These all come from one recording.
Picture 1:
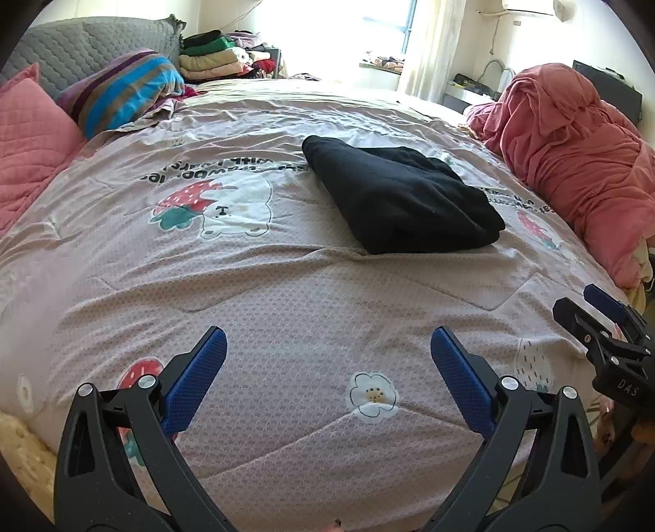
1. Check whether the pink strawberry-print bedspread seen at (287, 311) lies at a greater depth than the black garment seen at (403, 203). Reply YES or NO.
NO.
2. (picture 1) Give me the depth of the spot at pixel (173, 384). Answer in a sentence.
Seen from the camera, the spot at pixel (173, 384) lies at a depth of 6.4 cm.
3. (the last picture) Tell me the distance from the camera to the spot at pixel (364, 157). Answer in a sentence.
The z-distance from the camera to the spot at pixel (364, 157) is 28.8 cm.
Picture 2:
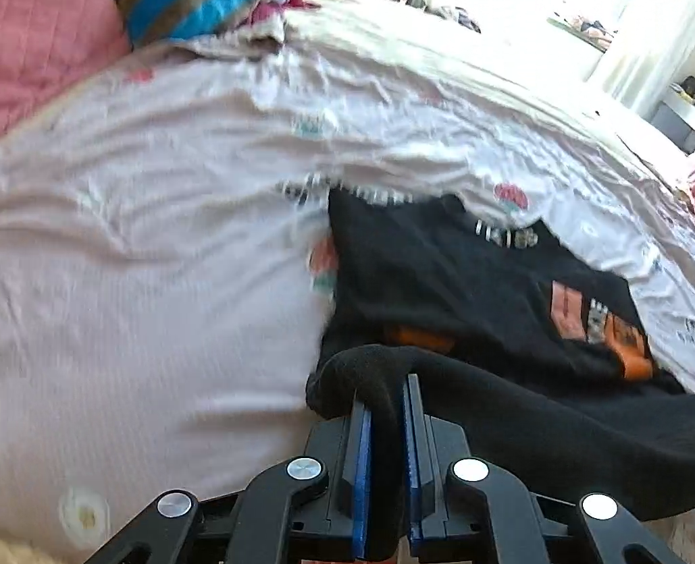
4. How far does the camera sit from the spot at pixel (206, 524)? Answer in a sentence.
The estimated depth of the spot at pixel (206, 524) from the camera is 6.5 cm.
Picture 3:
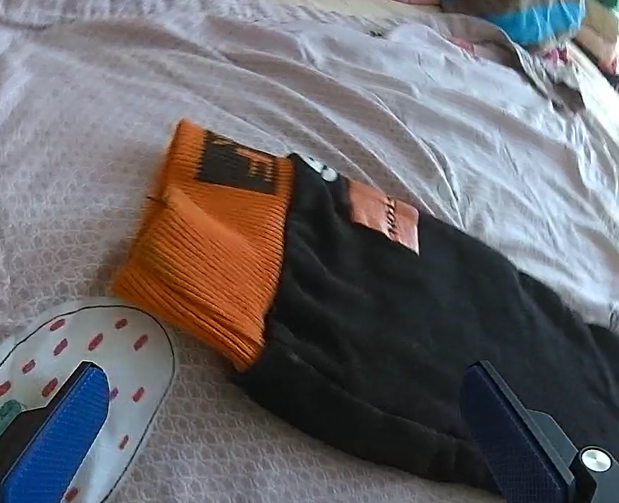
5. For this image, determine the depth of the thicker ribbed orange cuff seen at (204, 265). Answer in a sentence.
The distance from the camera to the thicker ribbed orange cuff seen at (204, 265) is 13.2 cm.
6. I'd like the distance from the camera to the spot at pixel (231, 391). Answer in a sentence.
From the viewpoint of this photo, the spot at pixel (231, 391) is 13.4 cm away.
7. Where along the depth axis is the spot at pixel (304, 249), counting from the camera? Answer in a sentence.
The camera is separated from the spot at pixel (304, 249) by 16.6 cm.
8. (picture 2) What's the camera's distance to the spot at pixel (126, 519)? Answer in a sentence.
From where the picture was taken, the spot at pixel (126, 519) is about 18.4 cm away.
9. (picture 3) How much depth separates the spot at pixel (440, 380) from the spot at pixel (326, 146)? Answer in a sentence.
Taking the spot at pixel (440, 380) as the reference, the spot at pixel (326, 146) is farther away by 5.0 cm.
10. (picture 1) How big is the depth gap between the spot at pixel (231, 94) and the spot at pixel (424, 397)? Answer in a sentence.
The depth of the spot at pixel (231, 94) exceeds that of the spot at pixel (424, 397) by 71.8 cm.
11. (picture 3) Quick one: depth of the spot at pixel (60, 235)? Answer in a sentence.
Seen from the camera, the spot at pixel (60, 235) lies at a depth of 12.4 cm.
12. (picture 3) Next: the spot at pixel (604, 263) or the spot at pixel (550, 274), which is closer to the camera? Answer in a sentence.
Comparing how far the spot at pixel (604, 263) and the spot at pixel (550, 274) are from the camera, the nearer is the spot at pixel (550, 274).
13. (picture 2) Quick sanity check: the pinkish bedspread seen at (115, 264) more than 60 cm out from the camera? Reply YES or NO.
NO.
